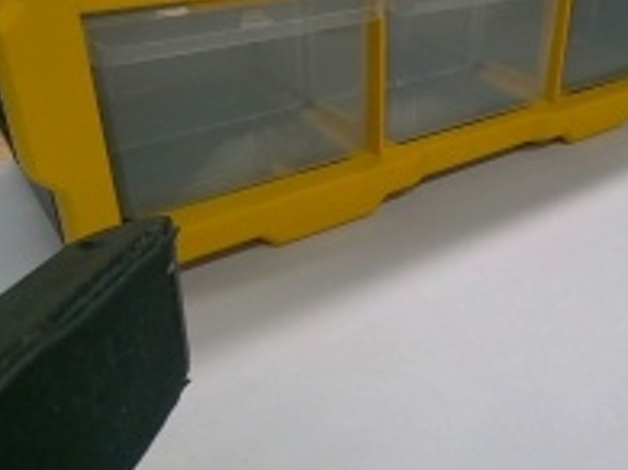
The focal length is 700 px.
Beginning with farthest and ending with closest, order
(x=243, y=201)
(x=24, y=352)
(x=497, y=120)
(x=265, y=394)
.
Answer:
(x=497, y=120) → (x=243, y=201) → (x=265, y=394) → (x=24, y=352)

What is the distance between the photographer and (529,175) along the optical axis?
36.0 centimetres

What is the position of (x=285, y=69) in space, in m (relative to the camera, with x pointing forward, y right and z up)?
(0.288, -0.011, 0.068)

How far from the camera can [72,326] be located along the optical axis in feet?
0.241

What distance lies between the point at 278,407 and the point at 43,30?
0.138 m

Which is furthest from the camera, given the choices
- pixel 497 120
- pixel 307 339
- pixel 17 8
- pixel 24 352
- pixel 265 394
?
pixel 497 120

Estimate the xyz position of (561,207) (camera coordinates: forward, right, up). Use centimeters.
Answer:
(33.2, 12.3, 1.3)

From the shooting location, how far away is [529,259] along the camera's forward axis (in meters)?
0.298

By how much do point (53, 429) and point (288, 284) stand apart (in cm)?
22.2

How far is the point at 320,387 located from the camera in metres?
0.244

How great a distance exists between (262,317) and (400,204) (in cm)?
10.0

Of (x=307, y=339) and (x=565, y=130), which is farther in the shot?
(x=565, y=130)

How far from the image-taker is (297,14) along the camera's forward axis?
0.877ft

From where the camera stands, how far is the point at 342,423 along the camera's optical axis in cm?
23.0

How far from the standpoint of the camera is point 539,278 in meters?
0.286

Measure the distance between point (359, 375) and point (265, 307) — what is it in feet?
0.172

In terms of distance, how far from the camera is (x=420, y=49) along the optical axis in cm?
31.9

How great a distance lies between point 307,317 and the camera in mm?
275

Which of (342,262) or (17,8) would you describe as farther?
(342,262)

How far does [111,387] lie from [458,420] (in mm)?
168

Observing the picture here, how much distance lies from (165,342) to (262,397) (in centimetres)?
15.5

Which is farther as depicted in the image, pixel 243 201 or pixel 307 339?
pixel 243 201

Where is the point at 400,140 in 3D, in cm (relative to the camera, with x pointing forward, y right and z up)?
(33.7, 4.3, 4.6)
